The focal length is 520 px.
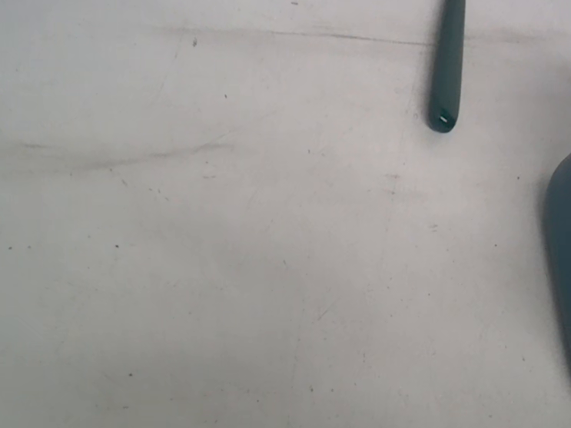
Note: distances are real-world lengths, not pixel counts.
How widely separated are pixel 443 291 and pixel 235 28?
5.30 inches

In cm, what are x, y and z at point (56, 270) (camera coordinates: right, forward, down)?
(-7.0, 17.3, 1.8)

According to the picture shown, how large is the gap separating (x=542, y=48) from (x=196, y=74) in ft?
0.658

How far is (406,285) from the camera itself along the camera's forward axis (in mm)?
207

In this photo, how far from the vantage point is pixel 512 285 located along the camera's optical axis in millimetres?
223

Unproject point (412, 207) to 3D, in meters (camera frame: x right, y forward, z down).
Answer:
(0.057, 0.223, -0.002)

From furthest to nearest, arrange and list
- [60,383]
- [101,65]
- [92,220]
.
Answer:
[101,65], [92,220], [60,383]

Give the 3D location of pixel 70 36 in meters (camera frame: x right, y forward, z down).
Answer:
(-0.074, 0.207, -0.057)

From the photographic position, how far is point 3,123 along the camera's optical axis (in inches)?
7.38

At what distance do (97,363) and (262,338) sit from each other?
0.052 m

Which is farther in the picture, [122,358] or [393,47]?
[393,47]

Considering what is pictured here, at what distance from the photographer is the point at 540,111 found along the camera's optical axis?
0.894ft

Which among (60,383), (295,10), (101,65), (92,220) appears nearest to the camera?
(60,383)

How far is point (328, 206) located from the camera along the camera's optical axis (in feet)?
0.692

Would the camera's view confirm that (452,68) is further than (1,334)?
Yes

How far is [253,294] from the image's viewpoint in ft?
0.615

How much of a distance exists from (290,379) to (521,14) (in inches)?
9.49

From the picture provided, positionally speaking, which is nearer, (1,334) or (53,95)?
(1,334)

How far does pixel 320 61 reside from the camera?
0.781 feet

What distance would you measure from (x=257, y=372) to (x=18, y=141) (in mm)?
105

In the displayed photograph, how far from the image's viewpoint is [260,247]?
0.195m

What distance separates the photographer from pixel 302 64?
23.5cm

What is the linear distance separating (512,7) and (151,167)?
22.5 cm
